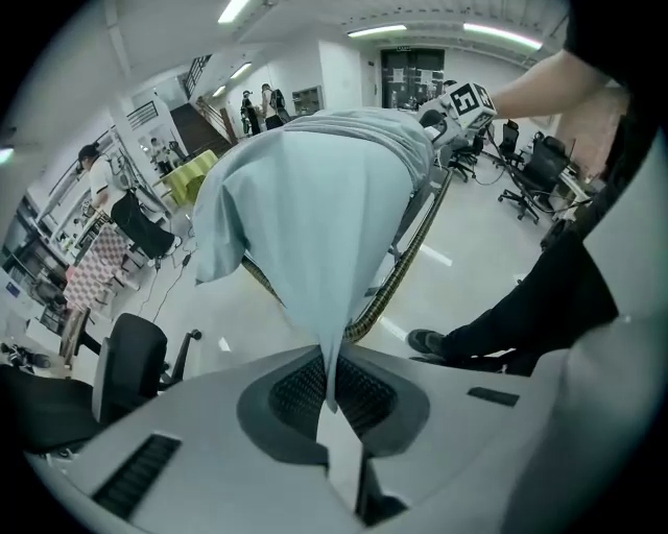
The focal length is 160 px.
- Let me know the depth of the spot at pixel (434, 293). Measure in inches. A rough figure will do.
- 33 in
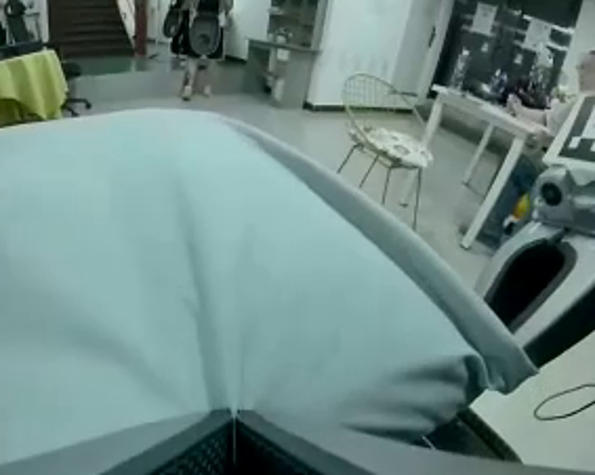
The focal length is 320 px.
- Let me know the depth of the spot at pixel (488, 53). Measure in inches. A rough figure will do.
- 168 in
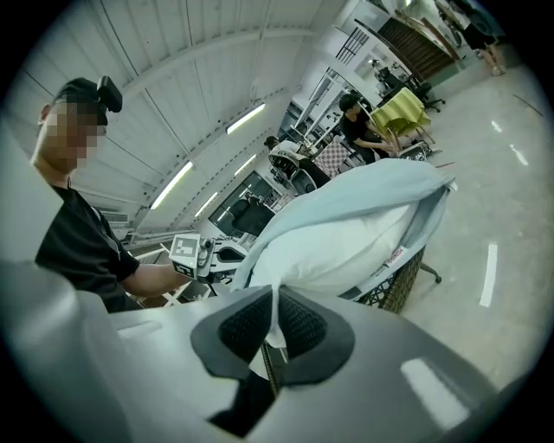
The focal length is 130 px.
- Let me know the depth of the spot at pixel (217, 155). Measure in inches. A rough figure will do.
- 134 in
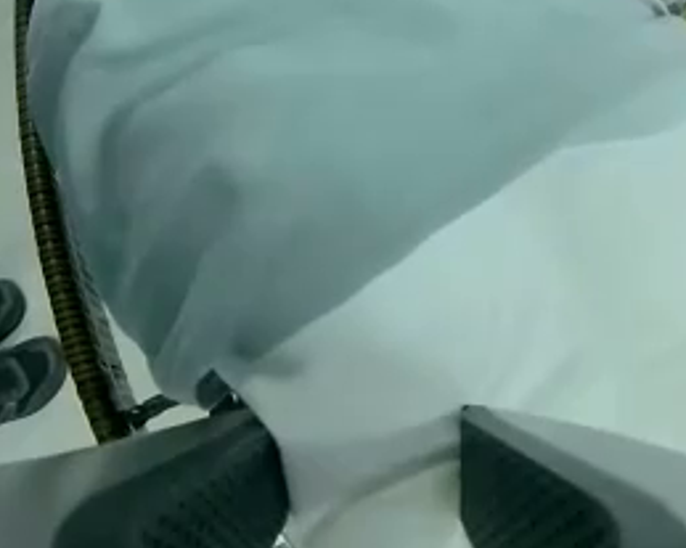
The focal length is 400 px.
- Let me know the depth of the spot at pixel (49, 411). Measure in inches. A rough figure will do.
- 26 in
